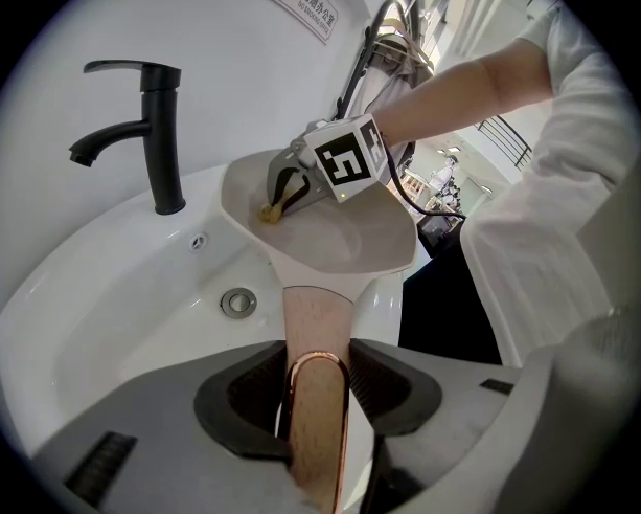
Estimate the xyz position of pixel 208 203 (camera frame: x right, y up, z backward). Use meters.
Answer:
(-0.170, 0.082, -0.203)

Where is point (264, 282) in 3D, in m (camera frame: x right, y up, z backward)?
(-0.108, -0.048, -0.288)

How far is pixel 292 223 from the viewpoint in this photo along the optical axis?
289 millimetres

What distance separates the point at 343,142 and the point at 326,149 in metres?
0.022

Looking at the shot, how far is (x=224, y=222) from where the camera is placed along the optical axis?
216 mm

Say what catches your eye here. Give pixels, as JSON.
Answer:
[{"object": "pan handle", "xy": [316, 317]}]

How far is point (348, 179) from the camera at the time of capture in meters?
0.176

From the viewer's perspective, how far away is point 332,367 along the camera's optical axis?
78 mm

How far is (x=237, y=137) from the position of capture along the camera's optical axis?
272mm

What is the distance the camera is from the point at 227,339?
0.687ft

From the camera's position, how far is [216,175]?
9.69 inches

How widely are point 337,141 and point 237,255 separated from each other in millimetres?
257

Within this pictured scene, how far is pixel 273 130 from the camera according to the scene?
1.110ft

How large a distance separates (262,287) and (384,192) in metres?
0.286

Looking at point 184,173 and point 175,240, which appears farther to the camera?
point 184,173

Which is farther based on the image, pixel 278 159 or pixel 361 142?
pixel 278 159

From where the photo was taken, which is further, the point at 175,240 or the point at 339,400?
the point at 175,240

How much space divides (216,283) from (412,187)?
11.296 ft
